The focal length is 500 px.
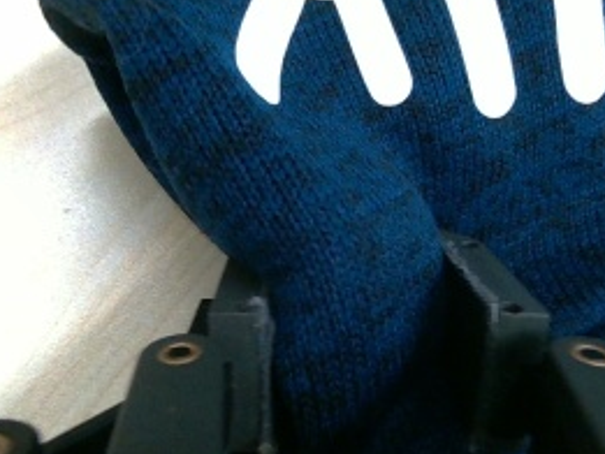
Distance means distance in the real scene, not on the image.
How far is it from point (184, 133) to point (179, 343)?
33 mm

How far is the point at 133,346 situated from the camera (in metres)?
0.105

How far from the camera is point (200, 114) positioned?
0.080m

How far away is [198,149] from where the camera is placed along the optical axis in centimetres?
8.0

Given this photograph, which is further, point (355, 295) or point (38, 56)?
point (38, 56)

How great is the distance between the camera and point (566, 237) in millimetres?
102

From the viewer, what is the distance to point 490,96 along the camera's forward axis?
105 millimetres

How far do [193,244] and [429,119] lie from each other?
0.058 meters

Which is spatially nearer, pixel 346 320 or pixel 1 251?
pixel 346 320

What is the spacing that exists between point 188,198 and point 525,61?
0.252 ft

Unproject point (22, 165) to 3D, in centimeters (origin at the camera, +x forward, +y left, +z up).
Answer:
(11.0, 6.1, 1.3)

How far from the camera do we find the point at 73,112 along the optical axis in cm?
11.6

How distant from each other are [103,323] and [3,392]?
22mm

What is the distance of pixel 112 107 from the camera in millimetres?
90

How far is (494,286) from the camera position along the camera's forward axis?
0.078 meters

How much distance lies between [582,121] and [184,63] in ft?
0.282

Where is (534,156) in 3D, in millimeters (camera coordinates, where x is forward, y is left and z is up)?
(106, -49, 15)

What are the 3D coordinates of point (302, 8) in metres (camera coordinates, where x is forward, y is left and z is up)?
(0.097, 0.000, 0.042)

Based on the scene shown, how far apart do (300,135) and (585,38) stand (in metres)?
0.074

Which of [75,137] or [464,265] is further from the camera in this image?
[75,137]

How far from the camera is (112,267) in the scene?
10.8 centimetres
